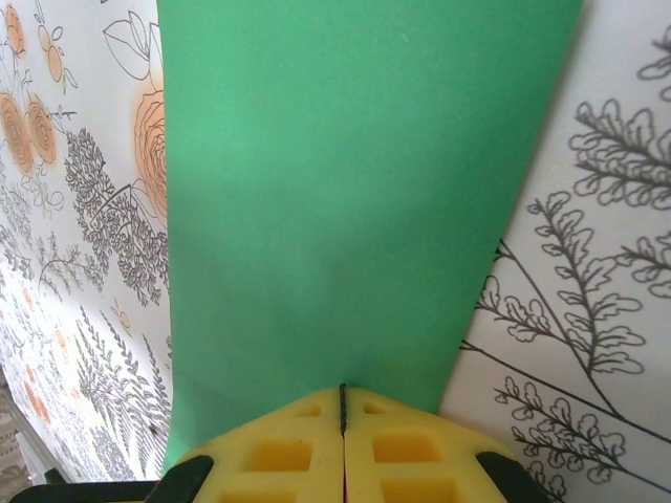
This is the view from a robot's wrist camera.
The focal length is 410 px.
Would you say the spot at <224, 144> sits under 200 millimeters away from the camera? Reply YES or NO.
YES
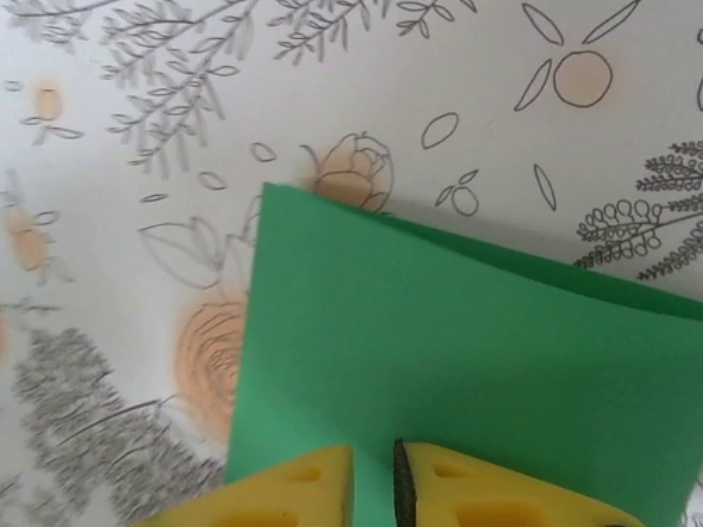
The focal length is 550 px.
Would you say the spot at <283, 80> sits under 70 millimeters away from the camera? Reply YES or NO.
NO
